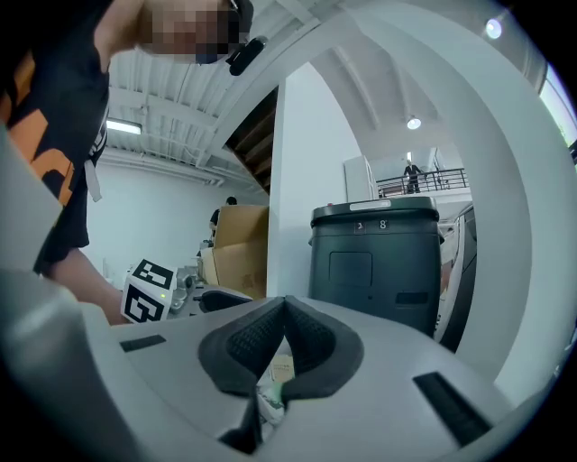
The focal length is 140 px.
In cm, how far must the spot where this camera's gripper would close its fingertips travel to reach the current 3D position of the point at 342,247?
44.7

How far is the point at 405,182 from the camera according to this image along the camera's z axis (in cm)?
405.9

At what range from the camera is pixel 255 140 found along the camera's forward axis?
1799 millimetres

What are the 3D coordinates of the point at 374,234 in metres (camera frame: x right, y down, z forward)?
(0.304, 0.020, 0.432)

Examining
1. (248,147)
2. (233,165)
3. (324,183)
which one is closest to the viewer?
(324,183)

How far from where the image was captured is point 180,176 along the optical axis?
2456 mm

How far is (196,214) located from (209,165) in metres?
1.139

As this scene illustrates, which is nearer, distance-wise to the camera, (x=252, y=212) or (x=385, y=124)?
(x=252, y=212)

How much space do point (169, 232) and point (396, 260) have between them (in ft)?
11.444

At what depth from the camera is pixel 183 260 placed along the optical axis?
2.518 meters

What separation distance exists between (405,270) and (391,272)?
47 millimetres

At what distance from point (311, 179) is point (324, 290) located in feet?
2.502

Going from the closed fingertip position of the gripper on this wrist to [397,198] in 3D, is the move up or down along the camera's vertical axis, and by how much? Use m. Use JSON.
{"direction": "up", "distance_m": 0.148}

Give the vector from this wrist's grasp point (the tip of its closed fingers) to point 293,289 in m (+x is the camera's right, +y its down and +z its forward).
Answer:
(0.038, 0.303, 0.650)

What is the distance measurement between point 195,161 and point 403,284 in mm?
3584

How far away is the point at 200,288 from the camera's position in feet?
0.682

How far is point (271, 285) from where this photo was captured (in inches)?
27.59

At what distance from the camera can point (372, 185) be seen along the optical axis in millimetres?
1571

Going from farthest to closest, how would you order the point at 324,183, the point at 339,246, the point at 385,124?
the point at 385,124, the point at 324,183, the point at 339,246

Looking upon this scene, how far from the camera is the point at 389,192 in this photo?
447.7cm

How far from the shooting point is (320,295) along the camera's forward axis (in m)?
0.518

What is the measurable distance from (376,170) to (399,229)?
603.2 centimetres

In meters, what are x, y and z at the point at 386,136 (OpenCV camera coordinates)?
(3.688, -3.452, 3.869)

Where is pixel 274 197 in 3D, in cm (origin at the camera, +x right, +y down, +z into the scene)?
(-7.8, -18.0, 76.4)

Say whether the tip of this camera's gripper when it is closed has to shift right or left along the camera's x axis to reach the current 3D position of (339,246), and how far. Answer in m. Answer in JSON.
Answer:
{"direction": "right", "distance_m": 0.206}

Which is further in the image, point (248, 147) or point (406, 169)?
point (406, 169)

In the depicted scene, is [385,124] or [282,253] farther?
[385,124]
